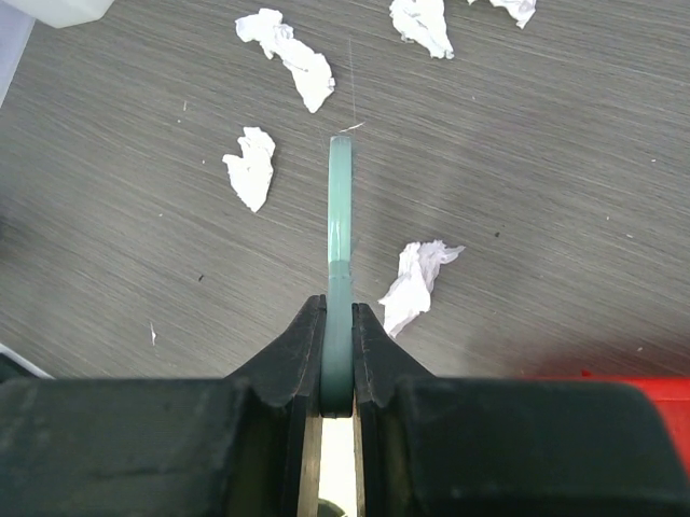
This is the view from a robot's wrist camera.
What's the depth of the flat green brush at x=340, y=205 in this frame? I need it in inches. It's about 6.5 inches away.
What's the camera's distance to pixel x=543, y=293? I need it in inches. 13.8 inches from the camera.
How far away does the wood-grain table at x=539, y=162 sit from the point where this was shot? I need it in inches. About 14.1 inches.
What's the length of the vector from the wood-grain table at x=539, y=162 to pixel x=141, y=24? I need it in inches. Somewhere around 17.5 inches.
